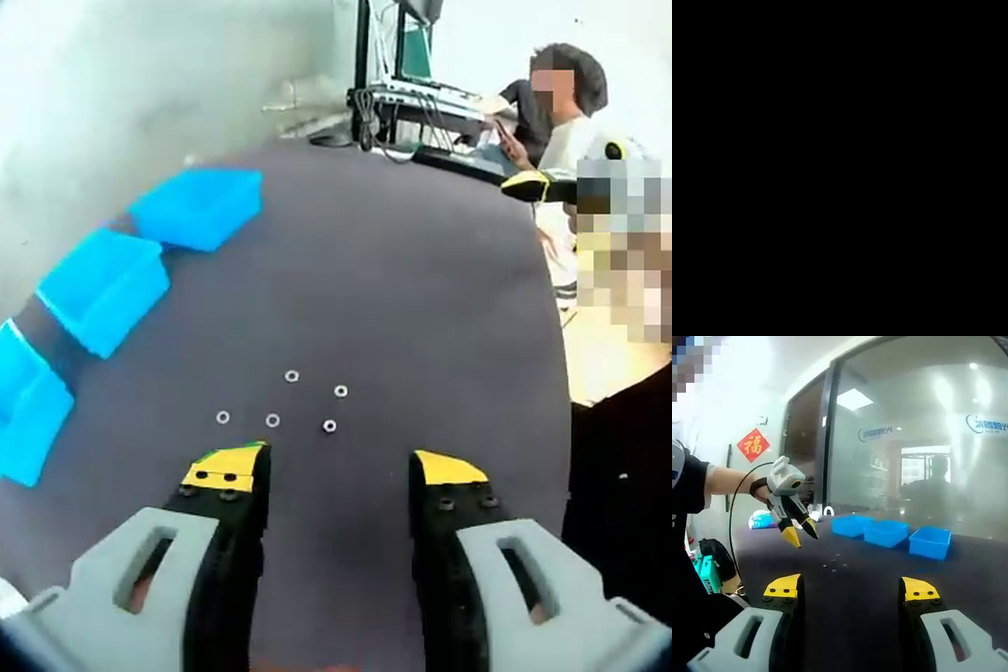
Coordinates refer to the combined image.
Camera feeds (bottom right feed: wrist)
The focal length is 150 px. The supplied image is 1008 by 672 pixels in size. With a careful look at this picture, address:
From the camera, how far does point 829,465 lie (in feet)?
3.572

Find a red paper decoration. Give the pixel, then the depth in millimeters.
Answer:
[753,445], 1506 millimeters

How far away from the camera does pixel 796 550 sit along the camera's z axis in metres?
0.408

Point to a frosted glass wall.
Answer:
(937, 441)

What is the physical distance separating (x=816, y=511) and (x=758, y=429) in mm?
1499

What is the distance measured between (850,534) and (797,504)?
0.263 meters

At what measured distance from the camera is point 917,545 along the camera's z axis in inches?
14.15

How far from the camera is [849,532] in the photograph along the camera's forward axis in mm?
549

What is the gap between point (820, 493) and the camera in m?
1.105

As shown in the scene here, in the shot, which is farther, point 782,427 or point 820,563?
point 782,427

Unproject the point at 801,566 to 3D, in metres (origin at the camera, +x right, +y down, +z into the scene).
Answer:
(-0.091, 0.144, 0.317)

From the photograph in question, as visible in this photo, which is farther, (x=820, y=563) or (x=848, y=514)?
(x=848, y=514)

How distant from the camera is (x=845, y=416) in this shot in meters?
0.953

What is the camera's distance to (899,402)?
65.1 cm

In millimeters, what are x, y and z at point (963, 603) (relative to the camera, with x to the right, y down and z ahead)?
(198, 165, 136)

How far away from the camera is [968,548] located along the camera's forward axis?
345 mm

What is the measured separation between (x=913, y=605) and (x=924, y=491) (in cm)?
67.2

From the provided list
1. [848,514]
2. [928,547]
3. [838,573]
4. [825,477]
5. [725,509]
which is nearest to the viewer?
[838,573]

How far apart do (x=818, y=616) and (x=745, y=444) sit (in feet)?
6.312
